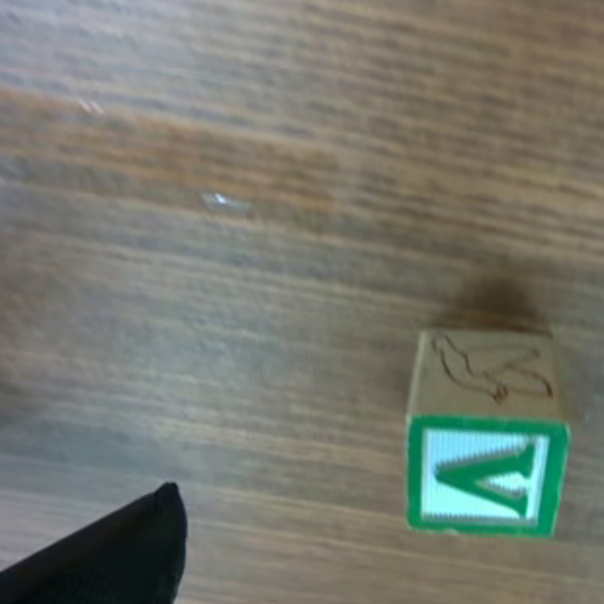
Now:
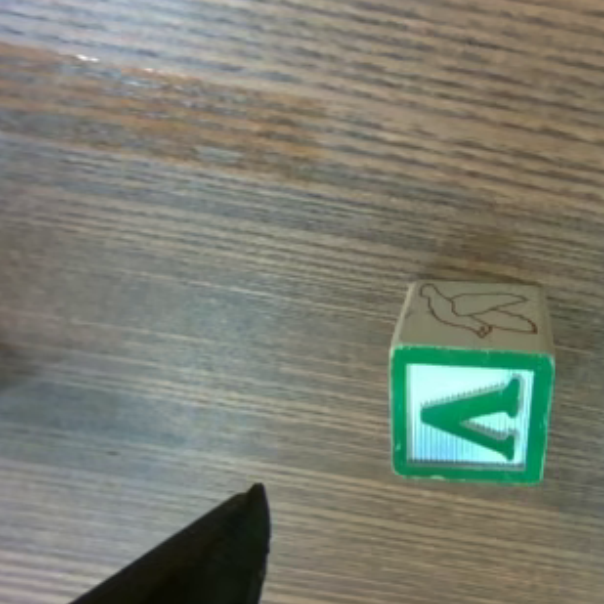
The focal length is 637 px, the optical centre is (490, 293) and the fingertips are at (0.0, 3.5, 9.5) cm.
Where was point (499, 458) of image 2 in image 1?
[511, 514]
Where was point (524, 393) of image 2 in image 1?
[539, 457]
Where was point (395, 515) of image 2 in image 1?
[401, 544]
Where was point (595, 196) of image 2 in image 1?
out of view
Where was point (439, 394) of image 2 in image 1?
[455, 455]
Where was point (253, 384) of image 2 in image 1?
[261, 423]
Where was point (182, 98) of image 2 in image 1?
[191, 150]
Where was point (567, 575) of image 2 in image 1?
[567, 598]
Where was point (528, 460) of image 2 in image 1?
[540, 516]
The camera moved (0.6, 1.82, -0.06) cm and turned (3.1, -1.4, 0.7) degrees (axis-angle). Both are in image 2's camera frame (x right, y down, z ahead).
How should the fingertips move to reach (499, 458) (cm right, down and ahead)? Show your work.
Same point in image 1: (511, 514)
Lens distortion: small
Without the rotation = (511, 514) rotated by (-3.1, 1.4, -0.7) degrees = (530, 553)
Shift in y = 553 - 458 = 95 px
Pixels from centre = 553 - 293 = 260 px
Depth = (focal length * move down - pixels from centre * move ahead) / shift = (637 * 1.82 - 260 * (-0.06)) / 95 = (1159.34 - (-15.6)) / 95 = 1174.94 / 95 = 12.4 cm
Right of the camera = (x - centre x) * depth / focal length = (499 - 490) * 12.4 / 637 = 0.2 cm
Down from the camera = (y - centre y) * depth / focal length = (458 - 293) * 12.4 / 637 = 3.2 cm
Offset = (right, down, depth) - fingertips = (0.2, 3.2, 12.4) - (0.0, 3.5, 9.5) = (0.2, -0.3, 2.9) cm
Is that point where the fingertips would close? no
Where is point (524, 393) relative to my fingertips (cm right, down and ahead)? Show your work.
Same point in image 1: (539, 457)
Lens distortion: small
Without the rotation = (539, 457) rotated by (-3.1, 1.4, -0.7) degrees = (558, 494)
Shift in y = 494 - 393 = 101 px
Pixels from centre = 494 - 293 = 201 px
Depth = (focal length * move down - pixels from centre * move ahead) / shift = (637 * 1.82 - 201 * (-0.06)) / 101 = (1159.34 - (-12.06)) / 101 = 1171.4 / 101 = 11.6 cm
Right of the camera = (x - centre x) * depth / focal length = (524 - 490) * 11.6 / 637 = 0.6 cm
Down from the camera = (y - centre y) * depth / focal length = (393 - 293) * 11.6 / 637 = 1.8 cm
Offset = (right, down, depth) - fingertips = (0.6, 1.8, 11.6) - (0.0, 3.5, 9.5) = (0.6, -1.7, 2.1) cm
Is that point where the fingertips would close? no
